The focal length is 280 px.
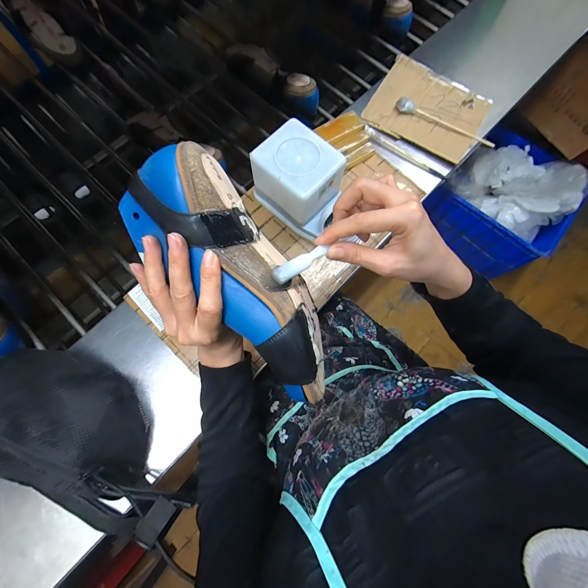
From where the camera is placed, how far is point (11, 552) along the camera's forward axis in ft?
1.184

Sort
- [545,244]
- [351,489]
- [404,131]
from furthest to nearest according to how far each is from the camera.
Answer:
[545,244], [404,131], [351,489]

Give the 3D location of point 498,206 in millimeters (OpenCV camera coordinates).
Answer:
(795, -339, 1072)

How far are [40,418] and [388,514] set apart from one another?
39.3 cm

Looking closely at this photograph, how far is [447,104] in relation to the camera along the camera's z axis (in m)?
0.551

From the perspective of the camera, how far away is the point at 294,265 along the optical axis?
8.58 inches

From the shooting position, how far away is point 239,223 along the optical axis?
221 mm

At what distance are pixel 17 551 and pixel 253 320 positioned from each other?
47.7cm

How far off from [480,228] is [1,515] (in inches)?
57.64

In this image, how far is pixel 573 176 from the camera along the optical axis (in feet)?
3.319

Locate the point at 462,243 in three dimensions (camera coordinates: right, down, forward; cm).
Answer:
(74.7, -22.3, 122.4)

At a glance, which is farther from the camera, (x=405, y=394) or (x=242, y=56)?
(x=242, y=56)

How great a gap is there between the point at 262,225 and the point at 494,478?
0.423 meters

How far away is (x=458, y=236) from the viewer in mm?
1207

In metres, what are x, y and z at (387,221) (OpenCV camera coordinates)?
(0.074, -0.057, 0.218)

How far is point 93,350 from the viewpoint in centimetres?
41.8

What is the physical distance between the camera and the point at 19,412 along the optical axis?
0.328 m

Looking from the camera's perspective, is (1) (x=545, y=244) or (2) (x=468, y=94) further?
(1) (x=545, y=244)

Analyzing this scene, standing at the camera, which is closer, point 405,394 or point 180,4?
point 405,394

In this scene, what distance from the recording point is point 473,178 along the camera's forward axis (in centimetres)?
108.0

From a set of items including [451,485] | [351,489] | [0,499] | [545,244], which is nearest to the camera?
[451,485]

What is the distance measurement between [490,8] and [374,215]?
939mm

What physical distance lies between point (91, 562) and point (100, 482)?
0.751 m
